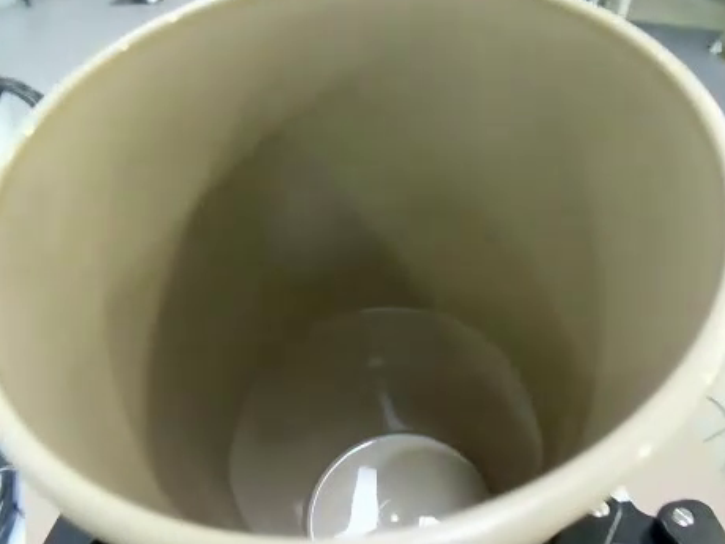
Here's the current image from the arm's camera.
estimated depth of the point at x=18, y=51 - 258 centimetres.
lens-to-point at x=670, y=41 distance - 299 centimetres.
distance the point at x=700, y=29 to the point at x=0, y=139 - 409 centimetres.
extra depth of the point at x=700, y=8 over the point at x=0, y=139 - 281 centimetres.
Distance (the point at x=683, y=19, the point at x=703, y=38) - 29 centimetres.
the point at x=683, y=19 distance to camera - 331 centimetres.
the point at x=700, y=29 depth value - 323 centimetres.
